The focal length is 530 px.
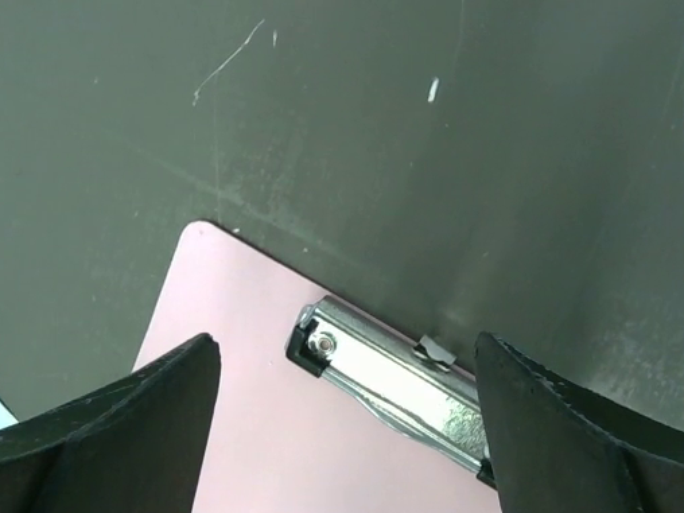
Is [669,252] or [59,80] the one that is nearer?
[669,252]

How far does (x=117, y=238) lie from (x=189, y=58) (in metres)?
0.081

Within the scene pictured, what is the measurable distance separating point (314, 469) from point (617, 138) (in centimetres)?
16.2

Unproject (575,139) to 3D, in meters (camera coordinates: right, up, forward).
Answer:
(0.074, 0.037, 0.165)

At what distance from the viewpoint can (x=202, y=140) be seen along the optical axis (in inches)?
8.26

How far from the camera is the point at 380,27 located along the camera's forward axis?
0.595 ft

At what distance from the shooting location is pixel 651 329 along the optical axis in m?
0.162

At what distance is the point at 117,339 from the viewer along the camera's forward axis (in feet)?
0.773

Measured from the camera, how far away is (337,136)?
7.51 inches

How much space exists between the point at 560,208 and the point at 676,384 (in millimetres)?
67

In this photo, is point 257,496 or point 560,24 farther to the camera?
point 257,496

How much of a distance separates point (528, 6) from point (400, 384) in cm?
13.3

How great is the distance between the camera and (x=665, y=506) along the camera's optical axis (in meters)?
0.057

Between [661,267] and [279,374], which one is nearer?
[661,267]

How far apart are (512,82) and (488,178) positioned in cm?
3.1

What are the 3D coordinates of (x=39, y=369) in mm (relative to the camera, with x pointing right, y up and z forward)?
(-145, -54, 254)

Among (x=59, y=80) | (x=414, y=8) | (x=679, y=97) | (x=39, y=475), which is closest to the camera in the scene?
(x=39, y=475)

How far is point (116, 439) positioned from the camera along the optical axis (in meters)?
0.084

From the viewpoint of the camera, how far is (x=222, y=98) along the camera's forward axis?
0.673ft

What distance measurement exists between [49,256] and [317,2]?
163 mm

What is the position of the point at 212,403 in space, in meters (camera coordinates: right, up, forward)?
(-0.035, -0.040, 0.142)

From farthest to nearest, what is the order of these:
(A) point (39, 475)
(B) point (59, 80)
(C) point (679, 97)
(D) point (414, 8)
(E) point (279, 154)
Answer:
(B) point (59, 80), (E) point (279, 154), (D) point (414, 8), (C) point (679, 97), (A) point (39, 475)

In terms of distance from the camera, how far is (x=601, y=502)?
0.238 ft
